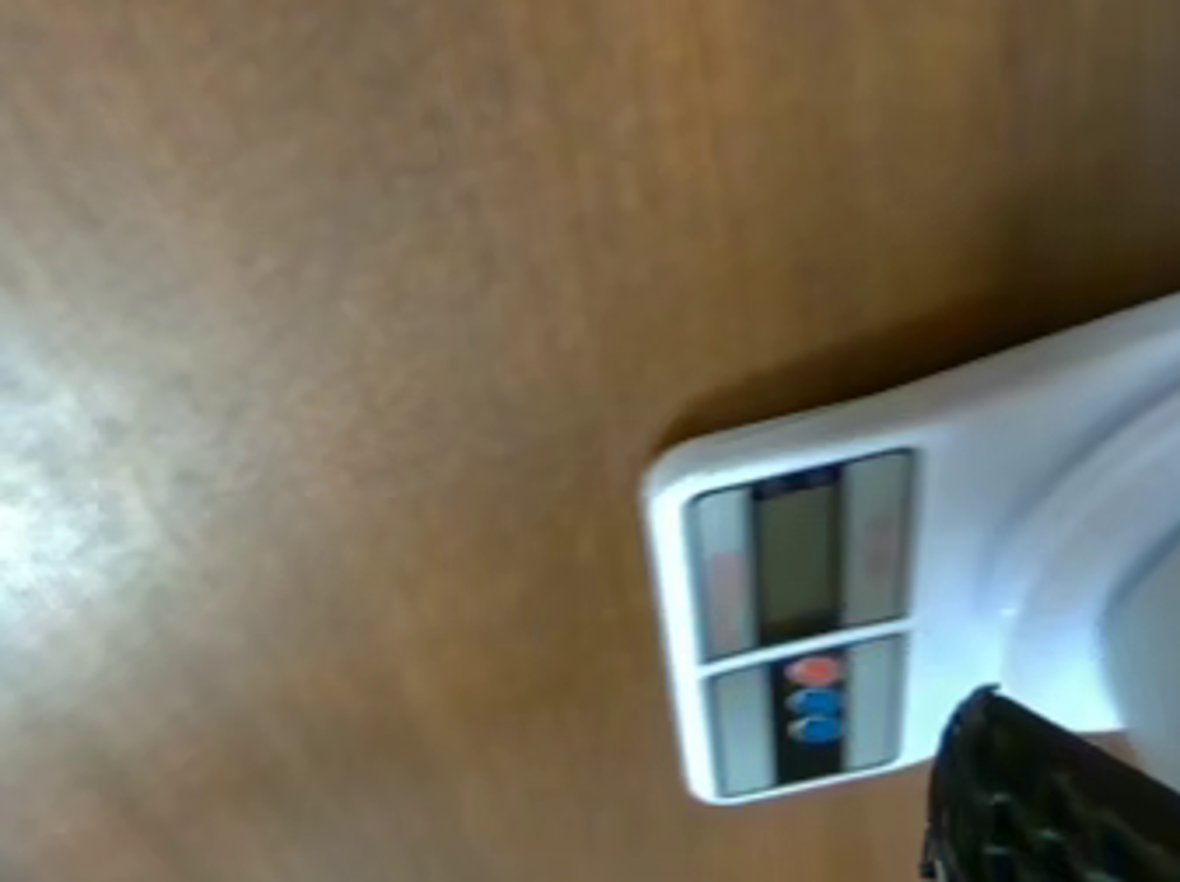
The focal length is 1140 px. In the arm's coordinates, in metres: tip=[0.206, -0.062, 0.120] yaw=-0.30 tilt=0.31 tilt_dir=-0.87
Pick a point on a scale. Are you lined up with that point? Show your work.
Scale: at (1171, 523)
Spot straight below the gripper: (235, 105)
Offset right in the image ≈ 0.210 m
Offset up in the image ≈ -0.111 m
Image right, in the arm's axes = (cos(yaw), sin(yaw)) = (cos(-0.30), sin(-0.30)) = (0.955, -0.296)
Image up, in the arm's axes = (-sin(yaw), cos(yaw)) = (0.296, 0.955)
Move = offset right × image right + offset up × image up = 0.210 × (0.955, -0.296) + (-0.111) × (0.296, 0.955) = (0.168, -0.168) m
New position = tip + move = (0.206, -0.062) + (0.168, -0.168) = (0.374, -0.230) m
Distance to move = √(0.168² + (-0.168)²) = 0.238 m
Lined up (within 0.02 m)? 0.238 ≥ 0.02, so no
